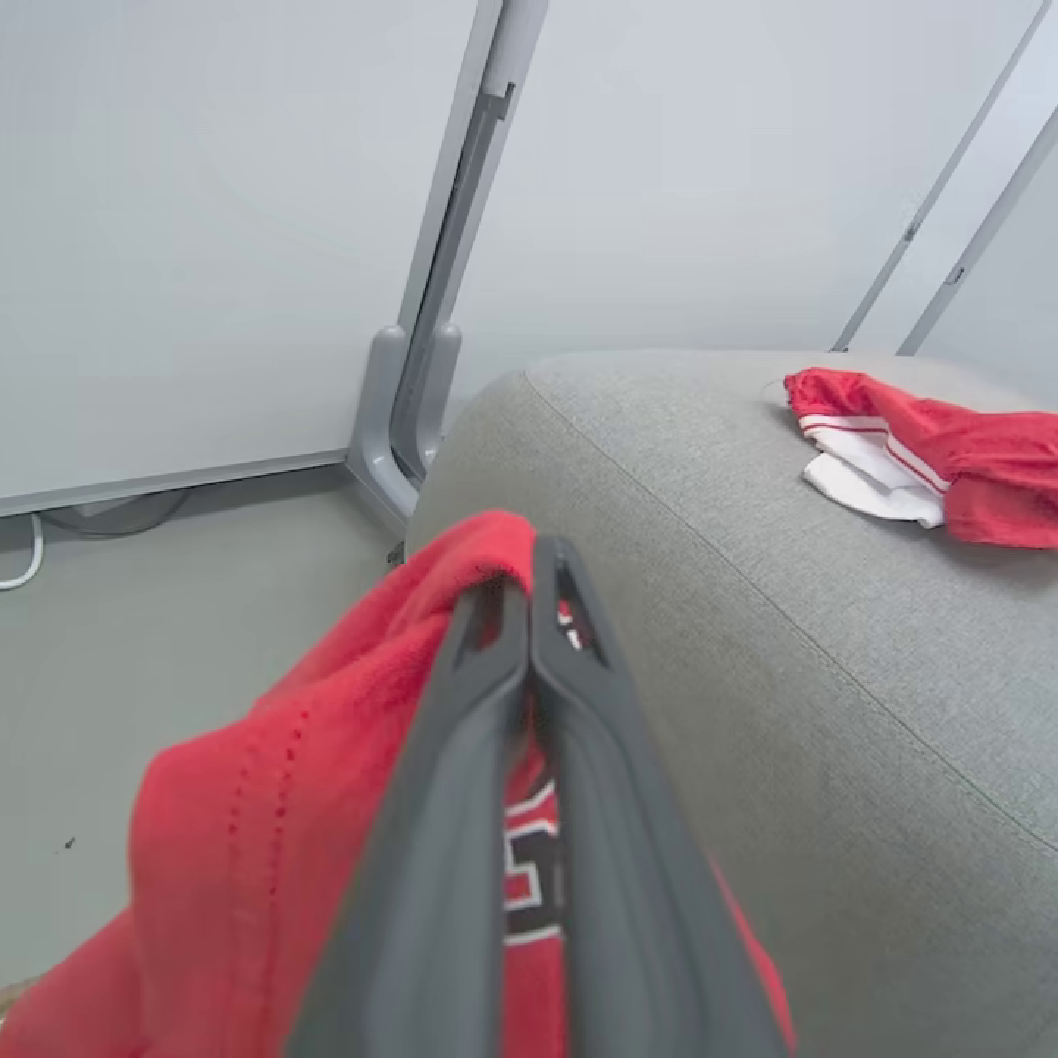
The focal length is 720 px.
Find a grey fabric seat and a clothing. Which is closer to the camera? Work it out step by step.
Grey fabric seat: pixel (936, 710), depth ≈ 36.6 cm
Clothing: pixel (923, 460), depth ≈ 47.3 cm
Depths: 36.6 < 47.3
Closer to the camera: grey fabric seat
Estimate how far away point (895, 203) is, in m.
1.283
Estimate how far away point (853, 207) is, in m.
1.199
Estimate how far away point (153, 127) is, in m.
0.510
